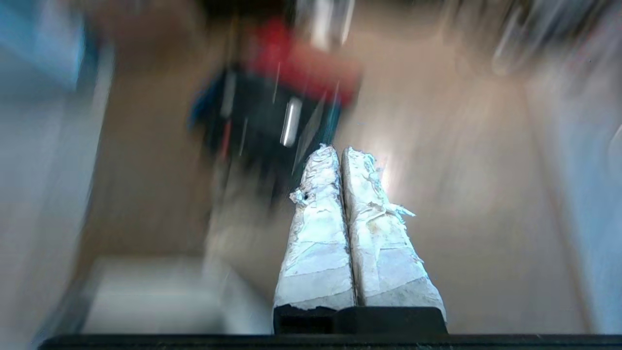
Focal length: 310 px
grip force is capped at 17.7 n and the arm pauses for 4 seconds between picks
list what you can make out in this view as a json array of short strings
["two gripper fingers", "blurry red and black objects", "brown floor-like surface", "blurry pale shape at lower left", "blurry bluish area at left edge"]
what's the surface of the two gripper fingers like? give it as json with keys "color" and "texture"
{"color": "white", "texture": "wrinkled and frayed, like worn tape wrapping"}
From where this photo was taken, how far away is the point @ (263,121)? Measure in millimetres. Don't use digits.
six hundred fifty-nine millimetres
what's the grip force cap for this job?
the grip force is capped at 17.7 n.
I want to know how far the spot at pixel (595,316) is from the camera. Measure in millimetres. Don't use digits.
six hundred twenty-eight millimetres
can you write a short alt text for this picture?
view from a gripper camera with two worn white fingers in focus, over a blurry brown surface with a red and black cluster beyond them.
